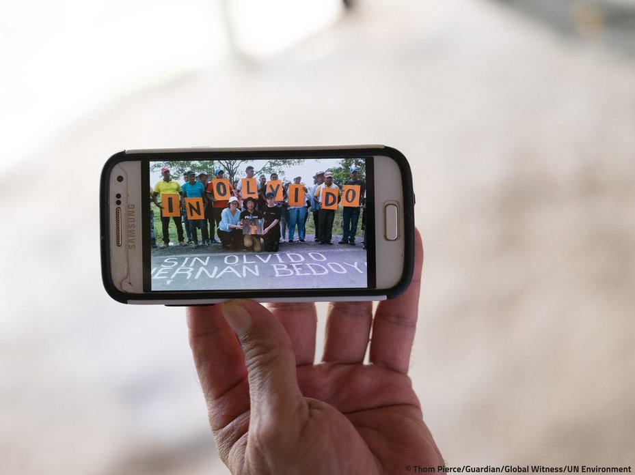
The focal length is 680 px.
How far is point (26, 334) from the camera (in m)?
0.383
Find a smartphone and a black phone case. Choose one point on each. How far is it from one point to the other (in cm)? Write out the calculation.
Smartphone: pixel (255, 224), depth ≈ 29.1 cm
Black phone case: pixel (255, 153), depth ≈ 29.3 cm
Offset across the image ≈ 3.0 cm
Depth offset = 29.3 − 29.1 = 0.2 cm
Distance = √(offset across the image² + depth offset²) = √(3.0² + 0.2²) = 3.0 cm
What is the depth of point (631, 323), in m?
0.396
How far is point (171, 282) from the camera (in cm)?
29.1
